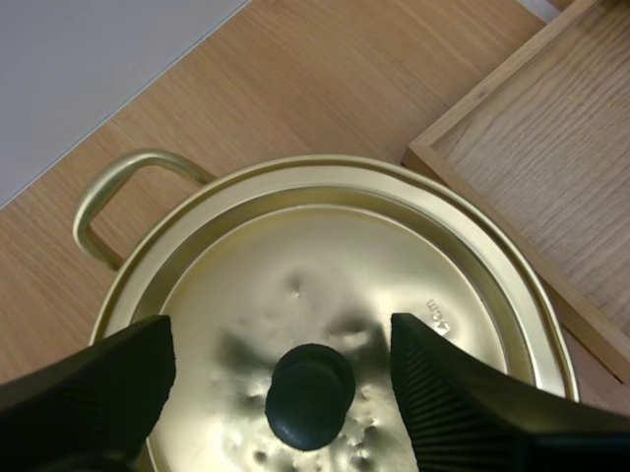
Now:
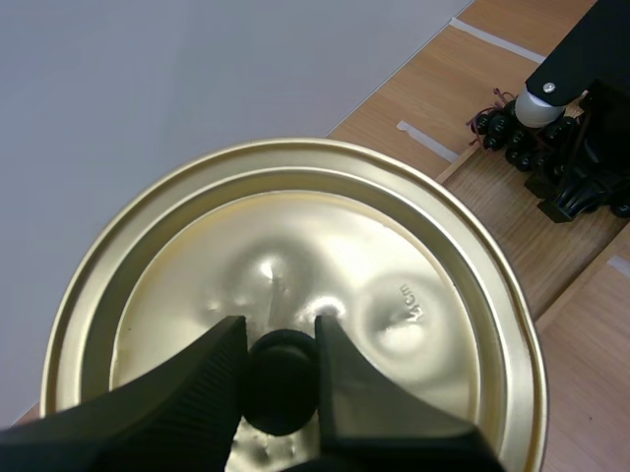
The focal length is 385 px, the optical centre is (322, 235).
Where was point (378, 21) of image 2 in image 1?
out of view
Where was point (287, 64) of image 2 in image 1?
out of view
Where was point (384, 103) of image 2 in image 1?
out of view
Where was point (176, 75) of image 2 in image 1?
out of view
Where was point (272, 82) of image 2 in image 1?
out of view
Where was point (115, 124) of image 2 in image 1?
out of view
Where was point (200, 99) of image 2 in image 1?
out of view
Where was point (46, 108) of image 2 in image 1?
out of view
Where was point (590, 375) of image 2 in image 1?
out of view
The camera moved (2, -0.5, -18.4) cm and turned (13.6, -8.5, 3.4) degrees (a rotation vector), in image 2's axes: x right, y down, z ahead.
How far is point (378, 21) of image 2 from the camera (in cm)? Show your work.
Match in image 1: out of view, so can't triangulate
Estimated depth ≈ 47.3 cm
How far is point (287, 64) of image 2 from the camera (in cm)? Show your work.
Match in image 1: out of view, so can't triangulate
Estimated depth ≈ 48.2 cm
